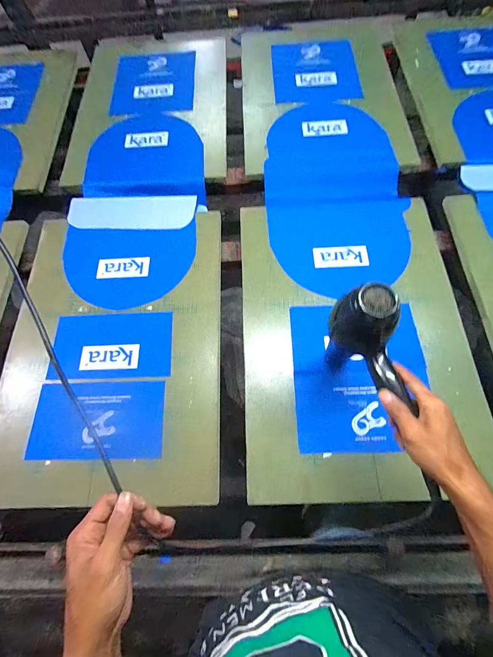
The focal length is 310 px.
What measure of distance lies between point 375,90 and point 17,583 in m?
1.35

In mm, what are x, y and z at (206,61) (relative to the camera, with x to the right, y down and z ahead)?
(-127, -856, 1000)

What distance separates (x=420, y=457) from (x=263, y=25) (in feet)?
4.71

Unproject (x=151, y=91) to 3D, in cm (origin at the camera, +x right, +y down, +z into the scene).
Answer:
(-28.8, -72.4, 95.2)

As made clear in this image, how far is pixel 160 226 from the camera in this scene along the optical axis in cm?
79.2

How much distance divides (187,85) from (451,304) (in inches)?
38.42

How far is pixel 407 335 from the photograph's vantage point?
644 mm

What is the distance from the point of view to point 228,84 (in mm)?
976

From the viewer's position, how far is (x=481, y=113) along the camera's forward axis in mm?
831

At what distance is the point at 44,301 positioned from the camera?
0.70 meters

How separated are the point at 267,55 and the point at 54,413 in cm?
117.6

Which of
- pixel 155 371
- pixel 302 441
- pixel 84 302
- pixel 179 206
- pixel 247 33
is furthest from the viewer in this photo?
pixel 247 33

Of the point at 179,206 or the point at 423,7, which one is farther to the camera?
the point at 423,7

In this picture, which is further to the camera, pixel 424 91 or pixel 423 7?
pixel 423 7

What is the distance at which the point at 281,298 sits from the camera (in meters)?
0.68

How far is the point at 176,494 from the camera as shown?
21.50 inches

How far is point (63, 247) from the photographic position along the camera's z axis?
75.9cm

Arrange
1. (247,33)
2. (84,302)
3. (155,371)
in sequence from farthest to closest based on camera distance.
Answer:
(247,33)
(84,302)
(155,371)

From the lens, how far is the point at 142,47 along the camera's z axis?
109.3 centimetres

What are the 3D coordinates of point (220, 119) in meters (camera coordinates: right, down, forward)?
(-0.074, -0.589, 0.880)

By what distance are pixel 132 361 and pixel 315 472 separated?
41.2 cm

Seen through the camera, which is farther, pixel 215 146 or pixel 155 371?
pixel 215 146

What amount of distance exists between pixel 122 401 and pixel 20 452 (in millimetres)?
193
